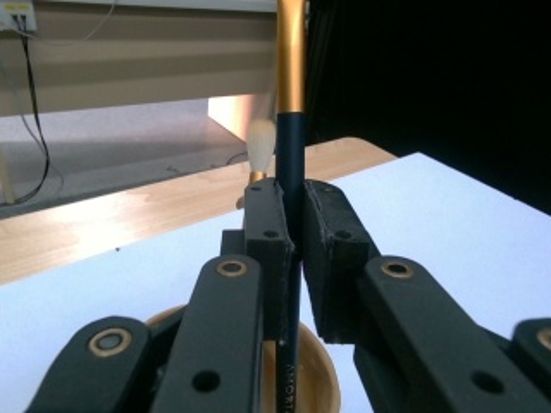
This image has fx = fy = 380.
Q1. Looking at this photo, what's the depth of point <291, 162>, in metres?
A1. 0.090 m

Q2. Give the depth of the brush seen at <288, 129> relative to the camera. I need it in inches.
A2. 3.4 in

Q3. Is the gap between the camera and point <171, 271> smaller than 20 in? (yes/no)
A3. yes

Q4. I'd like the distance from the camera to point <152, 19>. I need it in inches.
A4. 50.8 in

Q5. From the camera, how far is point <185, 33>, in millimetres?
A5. 1392 mm

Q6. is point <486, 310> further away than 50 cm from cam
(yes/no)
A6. no

